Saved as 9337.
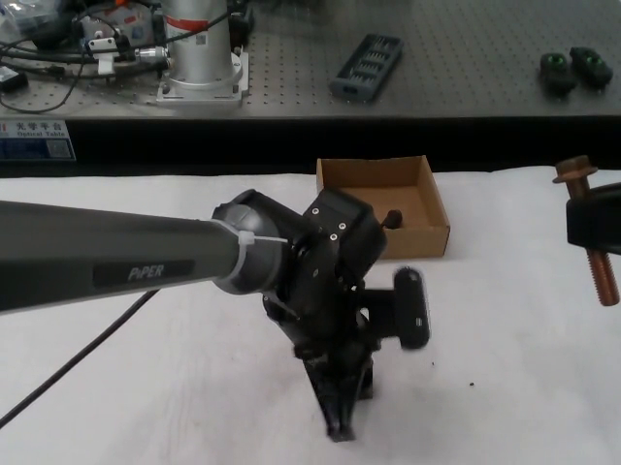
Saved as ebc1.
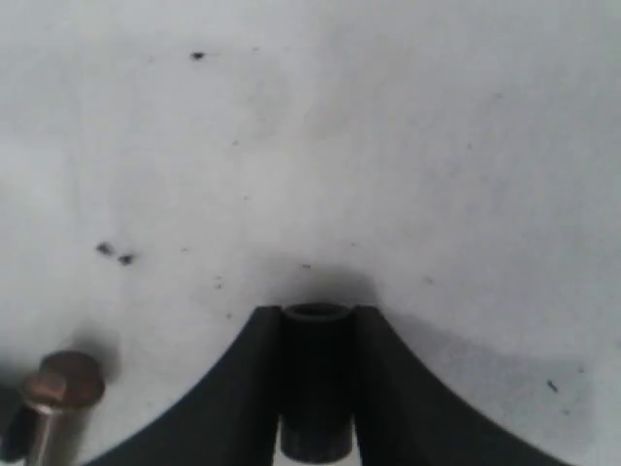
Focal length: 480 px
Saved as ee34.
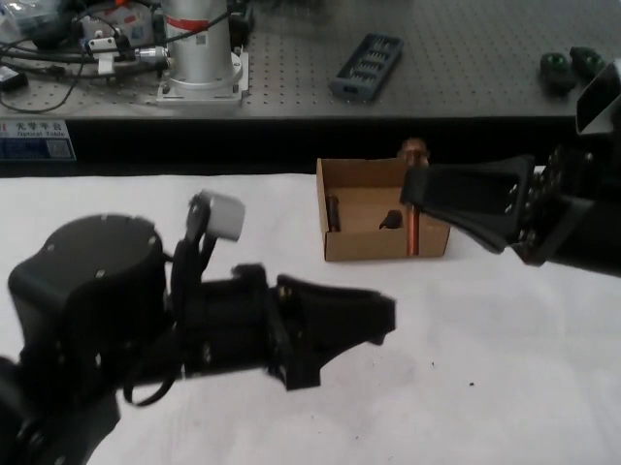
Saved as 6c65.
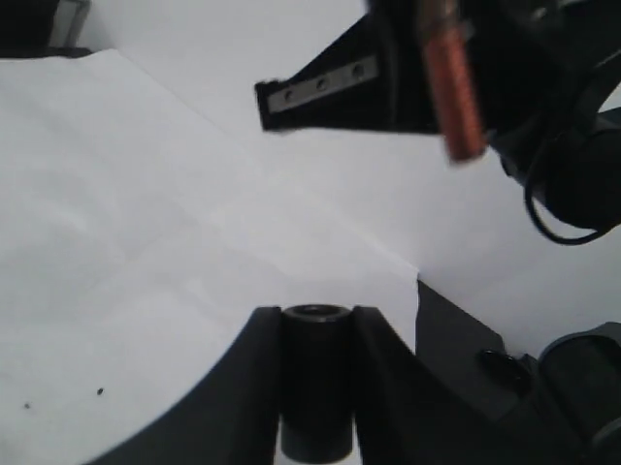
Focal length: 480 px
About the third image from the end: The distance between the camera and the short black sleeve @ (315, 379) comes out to 4.1 in.
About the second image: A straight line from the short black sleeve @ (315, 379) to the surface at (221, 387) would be 1.2 in long.
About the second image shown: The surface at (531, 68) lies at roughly 4.4 in from the camera.
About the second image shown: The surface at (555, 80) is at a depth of 4.4 in.
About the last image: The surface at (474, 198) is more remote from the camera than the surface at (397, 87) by 18.8 in.
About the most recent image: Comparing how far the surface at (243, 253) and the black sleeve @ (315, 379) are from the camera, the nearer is the black sleeve @ (315, 379).
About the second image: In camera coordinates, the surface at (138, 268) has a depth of 5.1 in.
